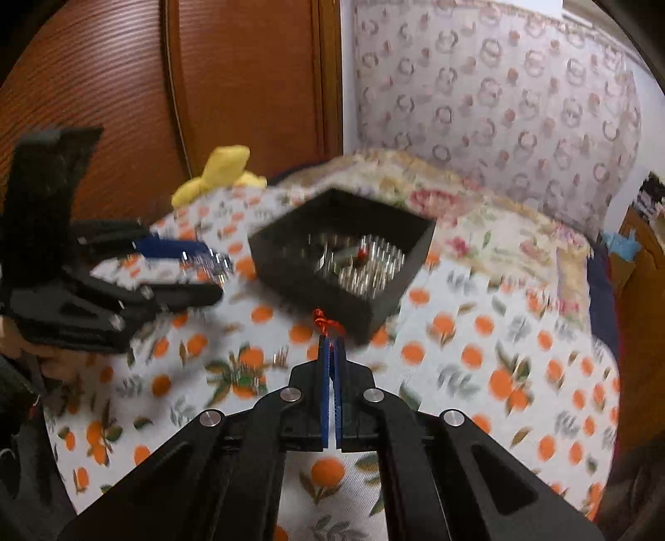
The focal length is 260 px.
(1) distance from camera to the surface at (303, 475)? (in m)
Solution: 0.129 metres.
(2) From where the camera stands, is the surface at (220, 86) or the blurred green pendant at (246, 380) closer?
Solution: The blurred green pendant at (246, 380).
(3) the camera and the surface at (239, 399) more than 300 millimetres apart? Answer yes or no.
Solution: No.
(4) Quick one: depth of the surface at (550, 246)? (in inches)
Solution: 29.2 inches.
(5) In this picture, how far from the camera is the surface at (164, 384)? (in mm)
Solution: 171 millimetres.
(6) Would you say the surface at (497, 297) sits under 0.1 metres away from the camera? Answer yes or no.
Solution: No.
